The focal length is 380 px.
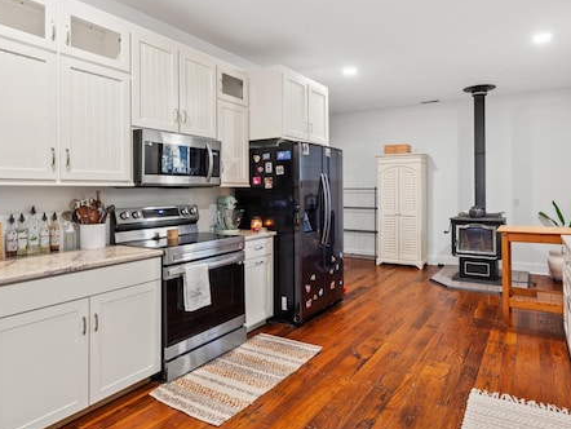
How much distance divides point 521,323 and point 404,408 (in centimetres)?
190

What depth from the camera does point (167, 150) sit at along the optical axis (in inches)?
115

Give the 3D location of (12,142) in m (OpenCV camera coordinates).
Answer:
(-1.45, -0.40, 2.21)

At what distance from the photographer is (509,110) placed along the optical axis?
5224mm

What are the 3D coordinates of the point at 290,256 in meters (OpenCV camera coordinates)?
(0.06, 0.38, 3.59)

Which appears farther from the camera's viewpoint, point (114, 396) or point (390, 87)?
point (390, 87)

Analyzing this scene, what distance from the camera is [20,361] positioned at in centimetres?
205

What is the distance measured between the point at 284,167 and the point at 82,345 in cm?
201

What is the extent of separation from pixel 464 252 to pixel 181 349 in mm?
3774

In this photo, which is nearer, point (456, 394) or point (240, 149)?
point (456, 394)

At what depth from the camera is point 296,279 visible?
3.58 metres

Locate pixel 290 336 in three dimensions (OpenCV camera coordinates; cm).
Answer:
(6, 104, 340)

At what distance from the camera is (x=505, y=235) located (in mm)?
3543

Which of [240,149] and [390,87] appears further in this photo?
[390,87]

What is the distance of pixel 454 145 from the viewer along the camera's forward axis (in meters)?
5.77

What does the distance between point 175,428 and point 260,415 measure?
45cm

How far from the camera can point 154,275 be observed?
2.59 meters

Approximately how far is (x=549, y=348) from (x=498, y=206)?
3.11 meters

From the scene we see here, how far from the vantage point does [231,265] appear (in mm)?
3113

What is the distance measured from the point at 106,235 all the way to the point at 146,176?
1.71ft

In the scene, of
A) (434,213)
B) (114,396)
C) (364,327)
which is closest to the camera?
(114,396)

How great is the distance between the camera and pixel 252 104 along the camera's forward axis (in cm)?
370

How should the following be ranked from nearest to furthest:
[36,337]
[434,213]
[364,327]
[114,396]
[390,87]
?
[36,337], [114,396], [364,327], [390,87], [434,213]
